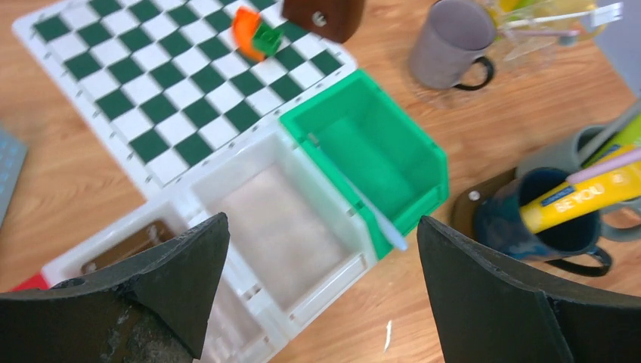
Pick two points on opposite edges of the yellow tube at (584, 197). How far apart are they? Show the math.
True size ≈ 2.9 cm
Edges: (579, 183), (589, 212)
Apparent size = √((589 − 579)² + (212 − 183)²) = 31 px
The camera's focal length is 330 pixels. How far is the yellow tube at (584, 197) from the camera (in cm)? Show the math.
Distance from the camera = focal length × true size ÷ apparent size = 330 × 2.9 ÷ 31 = 30.9 cm
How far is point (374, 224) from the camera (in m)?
0.32
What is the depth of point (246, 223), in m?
0.38
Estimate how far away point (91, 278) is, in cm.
7.8
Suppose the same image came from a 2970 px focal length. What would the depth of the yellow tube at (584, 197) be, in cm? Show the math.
Distance from the camera = focal length × true size ÷ apparent size = 2970 × 2.9 ÷ 31 = 277.8 cm
